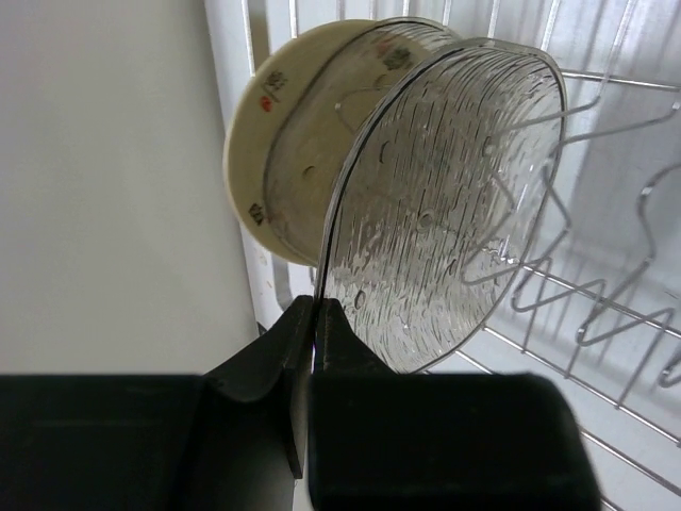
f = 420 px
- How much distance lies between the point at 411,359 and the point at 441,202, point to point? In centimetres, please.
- 8 cm.
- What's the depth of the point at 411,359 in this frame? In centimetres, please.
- 20 cm.
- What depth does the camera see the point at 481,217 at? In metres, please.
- 0.19 m.
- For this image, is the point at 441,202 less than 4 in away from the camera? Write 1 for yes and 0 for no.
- 0
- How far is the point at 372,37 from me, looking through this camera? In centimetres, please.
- 21 cm.
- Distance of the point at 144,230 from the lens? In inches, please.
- 21 in.
